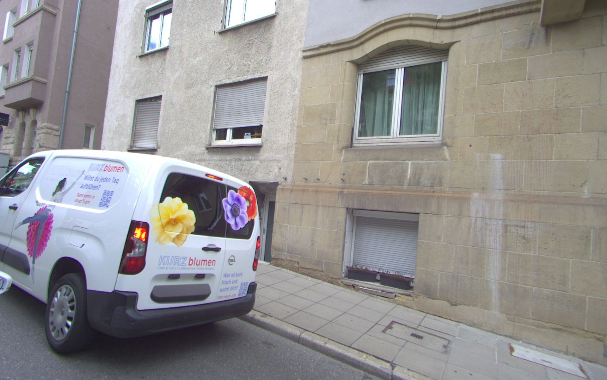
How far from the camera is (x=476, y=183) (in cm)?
522

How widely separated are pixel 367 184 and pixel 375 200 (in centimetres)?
37

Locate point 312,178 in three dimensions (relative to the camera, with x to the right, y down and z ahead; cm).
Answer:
(18, -43, 683)

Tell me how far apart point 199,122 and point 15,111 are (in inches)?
580

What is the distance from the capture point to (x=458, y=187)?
17.6 feet

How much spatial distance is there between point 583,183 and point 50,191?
271 inches

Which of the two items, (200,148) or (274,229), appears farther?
(200,148)

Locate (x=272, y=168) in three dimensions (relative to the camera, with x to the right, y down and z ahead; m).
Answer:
(-0.77, -0.68, 7.40)

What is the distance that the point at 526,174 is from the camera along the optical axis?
4.88 metres

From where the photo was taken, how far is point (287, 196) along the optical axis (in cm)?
702

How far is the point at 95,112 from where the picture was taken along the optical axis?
15.9m

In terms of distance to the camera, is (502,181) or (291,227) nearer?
(502,181)

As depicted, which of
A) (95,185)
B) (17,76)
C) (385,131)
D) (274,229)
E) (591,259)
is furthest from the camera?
(17,76)

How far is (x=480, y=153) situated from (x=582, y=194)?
1.46 m

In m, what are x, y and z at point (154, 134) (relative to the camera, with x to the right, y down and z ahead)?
(-4.88, -2.01, 10.13)

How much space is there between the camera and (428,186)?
5603 mm

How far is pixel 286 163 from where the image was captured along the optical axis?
7227 mm

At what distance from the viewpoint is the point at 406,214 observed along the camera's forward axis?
5991 millimetres

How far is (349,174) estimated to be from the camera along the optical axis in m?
6.40

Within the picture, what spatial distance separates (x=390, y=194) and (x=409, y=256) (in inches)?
48.0

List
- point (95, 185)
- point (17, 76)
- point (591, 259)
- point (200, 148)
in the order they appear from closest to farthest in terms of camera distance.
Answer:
point (95, 185) < point (591, 259) < point (200, 148) < point (17, 76)

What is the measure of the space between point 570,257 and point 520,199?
0.99 metres

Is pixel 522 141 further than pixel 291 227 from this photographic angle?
No
